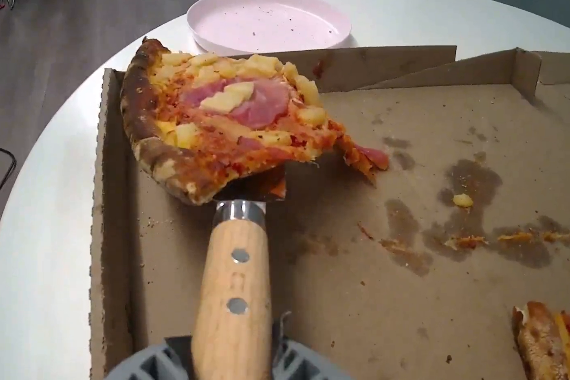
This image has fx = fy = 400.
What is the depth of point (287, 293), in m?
0.23
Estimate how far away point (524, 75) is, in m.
0.36
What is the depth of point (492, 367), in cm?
19.7
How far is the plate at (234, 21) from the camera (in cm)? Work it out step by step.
True span ≈ 18.9 cm
Edge pixels: (188, 23), (347, 16)
Span in pixels = √((347 − 188)² + (23 − 16)²) = 159 px
Distance from the camera = focal length × true span ÷ span in pixels = 400 × 18.9 ÷ 159 = 47.5 cm
